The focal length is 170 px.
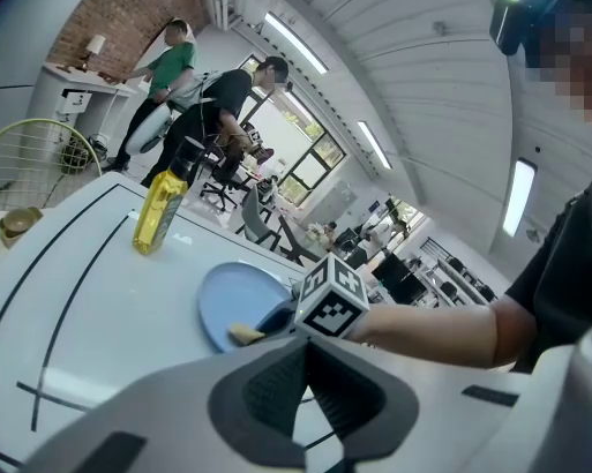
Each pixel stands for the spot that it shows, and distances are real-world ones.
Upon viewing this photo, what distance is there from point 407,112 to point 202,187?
3303 mm

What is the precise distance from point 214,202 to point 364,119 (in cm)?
318.1

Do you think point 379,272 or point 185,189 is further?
point 379,272

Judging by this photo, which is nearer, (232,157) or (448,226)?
(232,157)

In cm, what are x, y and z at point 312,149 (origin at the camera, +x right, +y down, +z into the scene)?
(38.9, -221.1, 419.8)

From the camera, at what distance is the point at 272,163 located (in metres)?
4.153

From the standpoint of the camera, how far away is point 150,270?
0.247 metres

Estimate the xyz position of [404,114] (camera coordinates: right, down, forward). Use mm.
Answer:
(1595, -1886, 2101)

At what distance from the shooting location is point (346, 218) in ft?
15.281

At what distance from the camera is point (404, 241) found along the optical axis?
4012mm

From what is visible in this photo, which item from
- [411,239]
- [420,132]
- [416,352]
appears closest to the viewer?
[416,352]

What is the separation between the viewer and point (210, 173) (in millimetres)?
3094

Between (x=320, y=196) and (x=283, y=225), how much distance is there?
2.962 meters

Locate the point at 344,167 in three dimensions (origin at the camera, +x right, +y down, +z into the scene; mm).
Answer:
(1221, -1779, 4257)

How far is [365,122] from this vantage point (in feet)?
8.449

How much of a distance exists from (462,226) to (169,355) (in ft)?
15.093

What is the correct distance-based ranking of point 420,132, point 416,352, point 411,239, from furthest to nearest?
point 411,239
point 420,132
point 416,352

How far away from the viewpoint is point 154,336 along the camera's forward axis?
0.175m

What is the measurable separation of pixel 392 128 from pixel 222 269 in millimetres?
3380

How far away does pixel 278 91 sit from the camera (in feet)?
11.194

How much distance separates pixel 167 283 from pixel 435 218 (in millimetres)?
4571

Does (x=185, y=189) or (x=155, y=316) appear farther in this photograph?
(x=185, y=189)

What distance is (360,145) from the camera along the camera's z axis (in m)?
4.146
